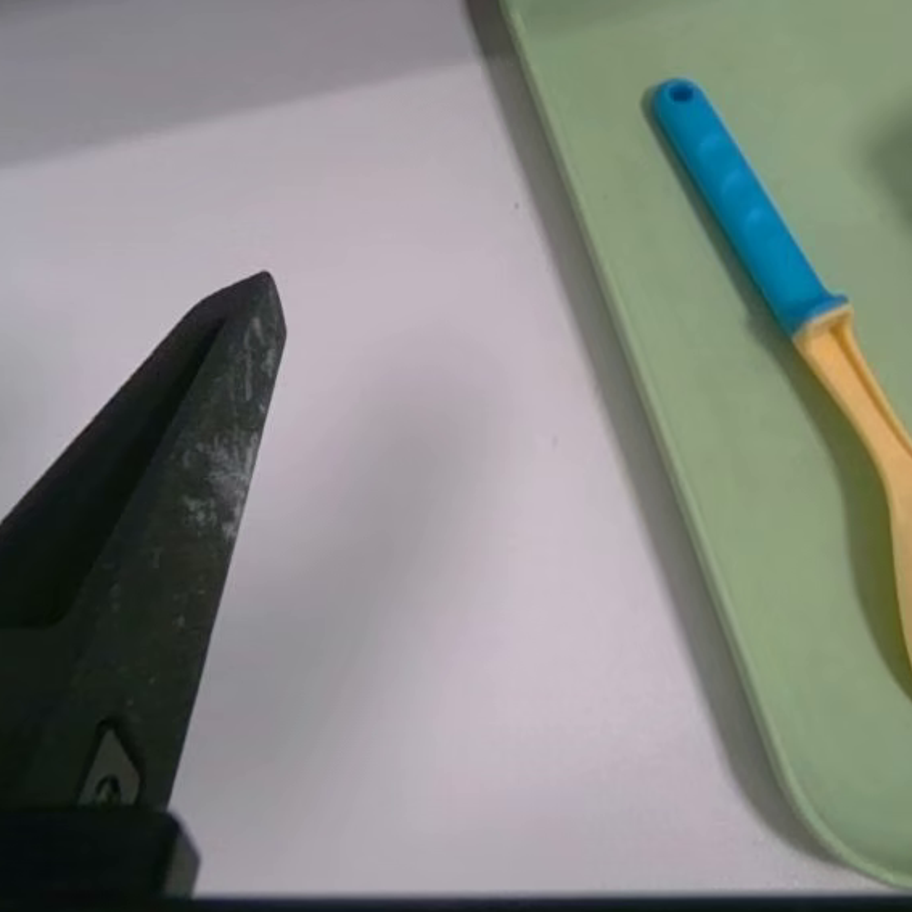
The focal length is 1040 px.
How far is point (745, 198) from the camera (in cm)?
26.4
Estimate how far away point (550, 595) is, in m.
0.238
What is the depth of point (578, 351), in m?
0.258
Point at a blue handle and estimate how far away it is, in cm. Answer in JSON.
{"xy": [801, 301], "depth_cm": 25.6}
